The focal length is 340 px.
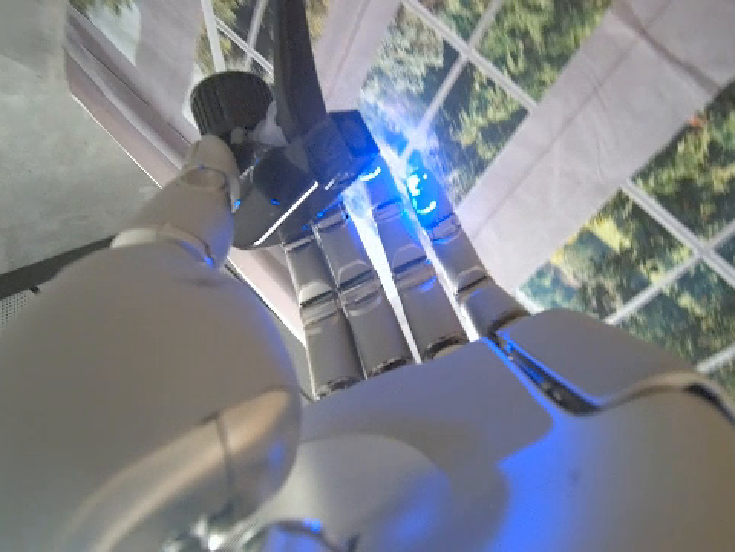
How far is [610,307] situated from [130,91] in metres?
1.01

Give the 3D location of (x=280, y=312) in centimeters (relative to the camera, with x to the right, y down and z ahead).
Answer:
(-18.5, 7.2, 75.0)

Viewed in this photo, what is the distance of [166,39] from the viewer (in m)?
0.69

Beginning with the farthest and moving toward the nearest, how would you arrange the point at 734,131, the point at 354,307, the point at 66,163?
the point at 66,163, the point at 734,131, the point at 354,307

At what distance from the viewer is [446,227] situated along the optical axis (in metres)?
0.14

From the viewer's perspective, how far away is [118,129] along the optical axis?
83.1 centimetres

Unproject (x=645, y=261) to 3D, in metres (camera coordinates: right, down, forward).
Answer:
(0.377, -0.018, 0.447)

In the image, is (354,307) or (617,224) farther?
(617,224)

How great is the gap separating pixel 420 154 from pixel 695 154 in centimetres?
34.2

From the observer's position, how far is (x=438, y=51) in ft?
1.56

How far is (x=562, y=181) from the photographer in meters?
0.46

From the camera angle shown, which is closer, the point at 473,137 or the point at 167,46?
the point at 473,137

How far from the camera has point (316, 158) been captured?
0.14 meters

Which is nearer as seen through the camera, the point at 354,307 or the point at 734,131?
the point at 354,307

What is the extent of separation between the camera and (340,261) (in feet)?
0.46

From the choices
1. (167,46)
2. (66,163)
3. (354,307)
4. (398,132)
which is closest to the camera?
(354,307)

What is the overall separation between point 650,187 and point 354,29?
1.492 ft

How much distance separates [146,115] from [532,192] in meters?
0.81

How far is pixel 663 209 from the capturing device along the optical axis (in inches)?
16.58

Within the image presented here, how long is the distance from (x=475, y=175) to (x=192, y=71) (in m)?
0.58

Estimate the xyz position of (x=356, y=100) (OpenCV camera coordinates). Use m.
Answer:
(-0.017, -0.256, 0.553)

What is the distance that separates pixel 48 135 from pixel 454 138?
1.12 m

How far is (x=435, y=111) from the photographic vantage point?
1.652 ft
